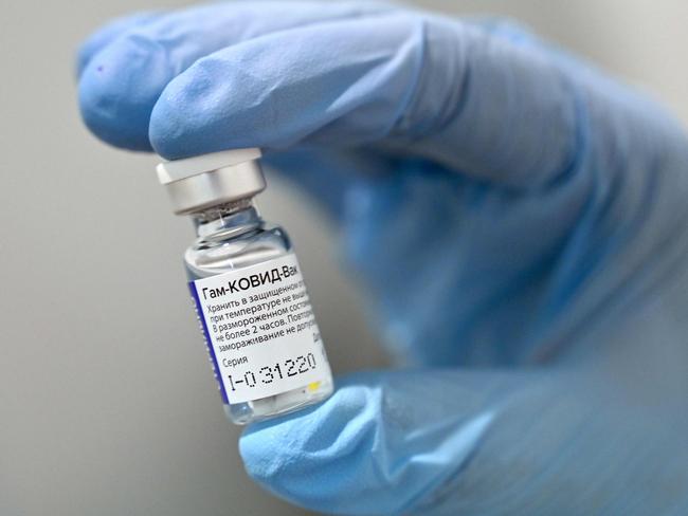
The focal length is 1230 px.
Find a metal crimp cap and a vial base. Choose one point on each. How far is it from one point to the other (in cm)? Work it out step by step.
Metal crimp cap: pixel (212, 179), depth ~ 16.2 cm
Vial base: pixel (278, 403), depth ~ 16.9 cm
Offset across the image ~ 3.1 cm
Depth offset = 16.9 - 16.2 = 0.7 cm
Straight-line distance = sqrt(offset across the image**2 + depth offset**2) = sqrt(3.1**2 + 0.7**2) = 3.2 cm
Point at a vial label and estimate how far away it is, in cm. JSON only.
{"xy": [260, 330], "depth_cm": 16.2}
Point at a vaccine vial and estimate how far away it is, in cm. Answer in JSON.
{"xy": [248, 289], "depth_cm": 16.1}
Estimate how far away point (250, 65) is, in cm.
16.9
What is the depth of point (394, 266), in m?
0.236
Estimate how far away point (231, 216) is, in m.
0.168
